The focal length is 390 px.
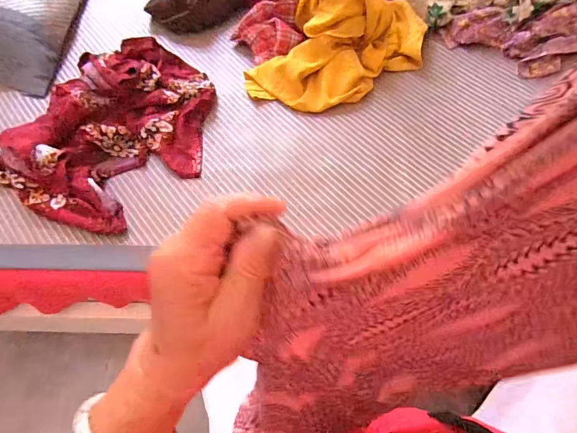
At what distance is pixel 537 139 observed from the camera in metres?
0.155

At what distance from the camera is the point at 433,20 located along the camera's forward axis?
71.2 centimetres

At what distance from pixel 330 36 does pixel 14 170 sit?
0.544 metres

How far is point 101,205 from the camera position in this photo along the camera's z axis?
0.611 metres

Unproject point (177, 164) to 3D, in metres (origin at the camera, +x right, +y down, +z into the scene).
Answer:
(-0.179, -0.084, 0.642)

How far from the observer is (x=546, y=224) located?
202 millimetres

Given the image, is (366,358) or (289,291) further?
(366,358)

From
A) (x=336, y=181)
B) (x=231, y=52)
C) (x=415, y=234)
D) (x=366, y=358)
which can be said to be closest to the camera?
(x=415, y=234)

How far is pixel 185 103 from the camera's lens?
2.246ft

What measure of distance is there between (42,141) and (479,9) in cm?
78.0

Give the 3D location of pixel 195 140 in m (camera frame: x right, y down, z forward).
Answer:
(-0.155, -0.126, 0.662)

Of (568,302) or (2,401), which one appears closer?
(568,302)

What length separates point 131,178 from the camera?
0.641 meters

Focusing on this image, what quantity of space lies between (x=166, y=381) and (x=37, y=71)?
2.394ft

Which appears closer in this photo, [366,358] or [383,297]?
[383,297]

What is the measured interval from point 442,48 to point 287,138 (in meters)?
0.353

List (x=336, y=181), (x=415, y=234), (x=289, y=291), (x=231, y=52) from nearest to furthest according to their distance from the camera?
(x=415, y=234), (x=289, y=291), (x=336, y=181), (x=231, y=52)

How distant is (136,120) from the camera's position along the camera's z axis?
0.675 metres

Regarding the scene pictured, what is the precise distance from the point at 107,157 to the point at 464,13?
68.3 cm

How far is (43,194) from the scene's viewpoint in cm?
62.3

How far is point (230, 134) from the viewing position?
0.679 m

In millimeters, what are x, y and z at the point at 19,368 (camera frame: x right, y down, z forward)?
(-683, 388, 1019)

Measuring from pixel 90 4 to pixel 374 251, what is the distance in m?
0.944
